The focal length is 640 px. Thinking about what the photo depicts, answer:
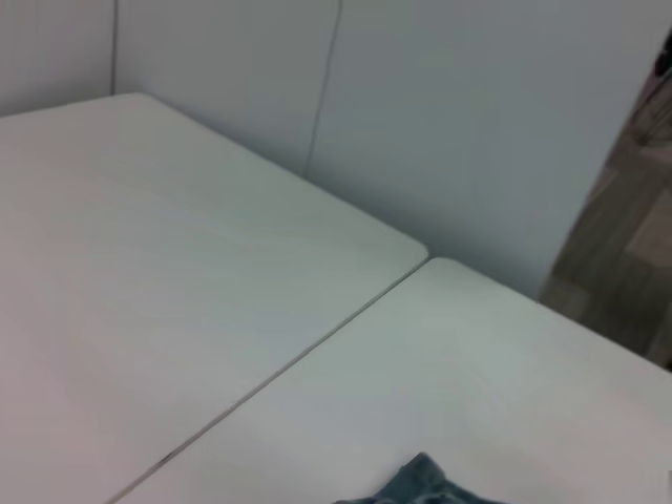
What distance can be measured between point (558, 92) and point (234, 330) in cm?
45.1

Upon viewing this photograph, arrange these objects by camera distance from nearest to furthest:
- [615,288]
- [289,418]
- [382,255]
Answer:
[289,418]
[382,255]
[615,288]

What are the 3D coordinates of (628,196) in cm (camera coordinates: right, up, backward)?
(126.9, 24.6, -273.4)

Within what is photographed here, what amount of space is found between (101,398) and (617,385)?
0.510 m

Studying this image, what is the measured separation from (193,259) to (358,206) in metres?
0.307

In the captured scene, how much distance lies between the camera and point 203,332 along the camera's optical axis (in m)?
0.615

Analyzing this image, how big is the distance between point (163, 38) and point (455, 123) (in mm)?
472

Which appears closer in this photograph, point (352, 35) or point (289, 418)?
point (289, 418)

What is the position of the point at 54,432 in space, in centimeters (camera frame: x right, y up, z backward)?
(-20.9, -13.5, -49.1)

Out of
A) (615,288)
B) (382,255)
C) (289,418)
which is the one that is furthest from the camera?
(615,288)

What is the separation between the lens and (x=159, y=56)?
99.7cm

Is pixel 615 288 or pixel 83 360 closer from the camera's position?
pixel 83 360

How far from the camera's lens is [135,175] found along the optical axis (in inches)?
32.58

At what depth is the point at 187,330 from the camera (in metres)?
0.613

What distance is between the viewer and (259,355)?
605mm

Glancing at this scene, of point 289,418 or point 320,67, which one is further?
point 320,67

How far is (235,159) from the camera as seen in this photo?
926mm

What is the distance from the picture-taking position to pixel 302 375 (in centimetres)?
59.6

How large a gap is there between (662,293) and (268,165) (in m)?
1.713

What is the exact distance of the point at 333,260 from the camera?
29.91 inches

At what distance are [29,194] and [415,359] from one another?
0.474 m

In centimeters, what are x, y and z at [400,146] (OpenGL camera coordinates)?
(9.7, 14.6, -86.0)

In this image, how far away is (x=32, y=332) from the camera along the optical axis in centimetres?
57.0
